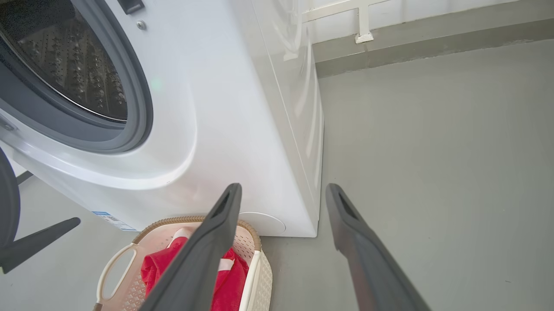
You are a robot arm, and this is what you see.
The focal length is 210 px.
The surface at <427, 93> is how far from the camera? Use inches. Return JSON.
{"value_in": 27.2}
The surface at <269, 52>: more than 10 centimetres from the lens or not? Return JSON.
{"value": true}
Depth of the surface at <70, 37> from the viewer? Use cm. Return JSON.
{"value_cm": 47.7}
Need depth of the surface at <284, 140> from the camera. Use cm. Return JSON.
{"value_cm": 26.9}
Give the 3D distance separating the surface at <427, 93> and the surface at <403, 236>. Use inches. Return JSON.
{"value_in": 20.7}
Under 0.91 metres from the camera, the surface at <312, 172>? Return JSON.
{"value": true}
